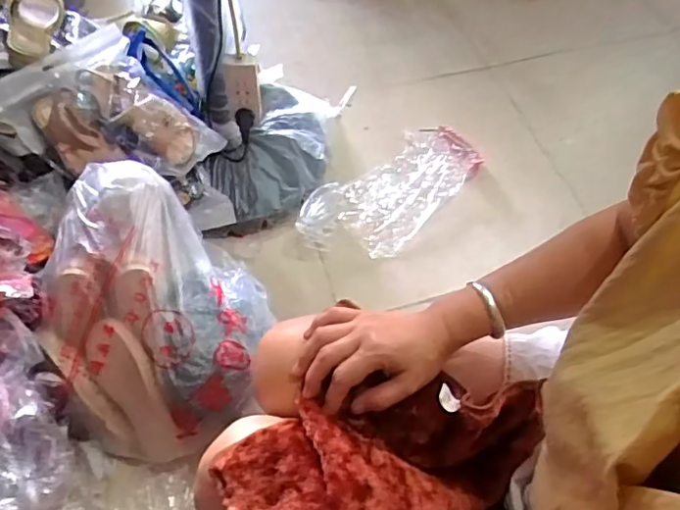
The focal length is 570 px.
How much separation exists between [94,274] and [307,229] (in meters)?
0.440

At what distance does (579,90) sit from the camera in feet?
5.157

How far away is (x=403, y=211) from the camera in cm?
120.9

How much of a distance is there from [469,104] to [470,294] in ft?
3.408

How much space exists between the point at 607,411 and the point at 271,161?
976mm

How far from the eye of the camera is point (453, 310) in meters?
0.528

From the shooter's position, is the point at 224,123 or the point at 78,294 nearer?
the point at 78,294

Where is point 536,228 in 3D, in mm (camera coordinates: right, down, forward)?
(429, -59, 1235)

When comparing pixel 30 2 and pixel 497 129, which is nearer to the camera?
pixel 30 2

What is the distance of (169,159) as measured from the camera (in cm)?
104.4

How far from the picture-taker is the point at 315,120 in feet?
4.147

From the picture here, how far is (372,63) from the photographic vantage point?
1518 mm

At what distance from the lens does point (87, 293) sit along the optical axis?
0.820 meters

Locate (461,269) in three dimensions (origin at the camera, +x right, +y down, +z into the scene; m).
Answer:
(0.251, 0.029, 1.165)

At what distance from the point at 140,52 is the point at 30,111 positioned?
0.246 metres

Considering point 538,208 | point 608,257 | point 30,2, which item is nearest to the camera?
point 608,257

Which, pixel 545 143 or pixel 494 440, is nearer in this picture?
pixel 494 440

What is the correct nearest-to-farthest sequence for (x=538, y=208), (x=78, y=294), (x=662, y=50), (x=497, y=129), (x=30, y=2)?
(x=78, y=294) < (x=30, y=2) < (x=538, y=208) < (x=497, y=129) < (x=662, y=50)

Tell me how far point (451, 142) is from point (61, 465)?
3.333 ft

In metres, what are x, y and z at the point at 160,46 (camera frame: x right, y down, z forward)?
(-0.360, -0.417, 1.132)

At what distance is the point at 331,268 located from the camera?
112.0 cm

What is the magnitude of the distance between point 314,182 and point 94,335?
0.542m

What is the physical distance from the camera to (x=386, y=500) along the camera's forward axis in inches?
17.79
